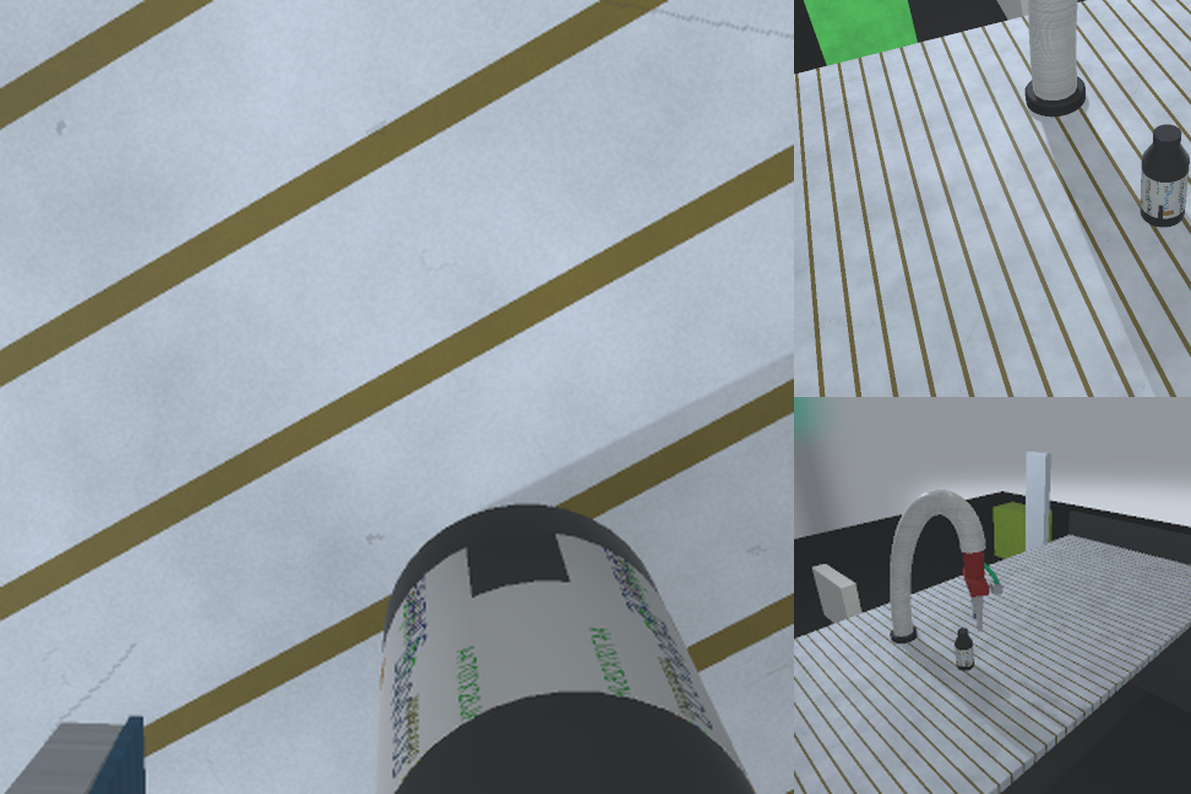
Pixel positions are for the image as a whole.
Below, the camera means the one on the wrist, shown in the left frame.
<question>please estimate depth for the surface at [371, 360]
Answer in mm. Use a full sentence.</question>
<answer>Seen from the camera, the surface at [371, 360] lies at a depth of 226 millimetres.</answer>
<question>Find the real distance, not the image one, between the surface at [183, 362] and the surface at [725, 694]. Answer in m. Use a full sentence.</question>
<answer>The straight-line distance between the surface at [183, 362] and the surface at [725, 694] is 0.12 metres.</answer>
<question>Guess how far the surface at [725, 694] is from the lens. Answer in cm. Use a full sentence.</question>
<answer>The distance from the camera to the surface at [725, 694] is 24 centimetres.</answer>
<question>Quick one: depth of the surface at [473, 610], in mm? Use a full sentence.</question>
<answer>Looking through the camera, the surface at [473, 610] is about 194 millimetres away.</answer>
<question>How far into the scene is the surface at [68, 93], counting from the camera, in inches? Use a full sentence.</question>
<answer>The surface at [68, 93] lies at roughly 8 inches from the camera.</answer>
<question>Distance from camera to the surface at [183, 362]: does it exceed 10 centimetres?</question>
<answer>yes</answer>
